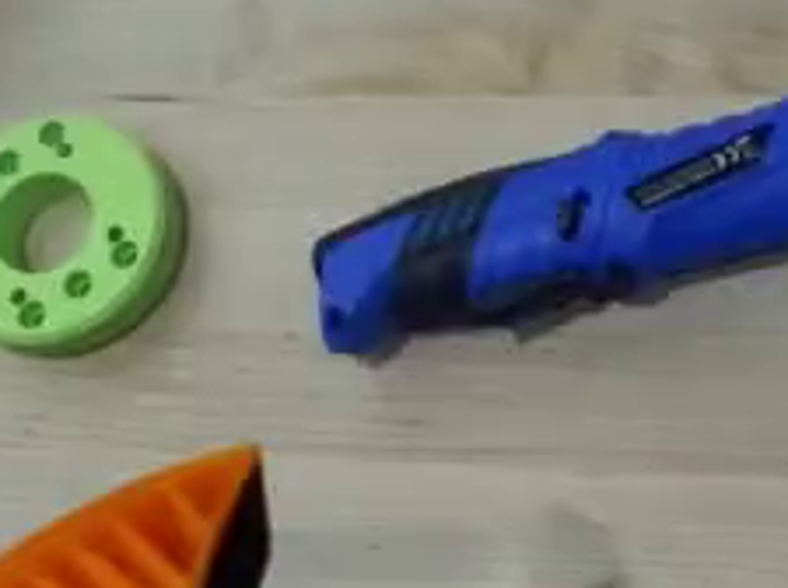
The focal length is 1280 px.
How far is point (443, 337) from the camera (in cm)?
44.4
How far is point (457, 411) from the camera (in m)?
0.437
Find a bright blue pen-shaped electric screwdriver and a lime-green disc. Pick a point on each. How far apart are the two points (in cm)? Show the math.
Bright blue pen-shaped electric screwdriver: pixel (579, 229), depth: about 40.6 cm
Lime-green disc: pixel (64, 306), depth: about 44.3 cm
Gap in the image plane: about 17.8 cm
Depth gap = 44.3 - 40.6 = 3.7 cm
Straight-line distance = sqrt(gap in the image plane^2 + depth gap^2) = sqrt(17.8^2 + 3.7^2) = 18.2 cm
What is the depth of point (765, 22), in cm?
45.7
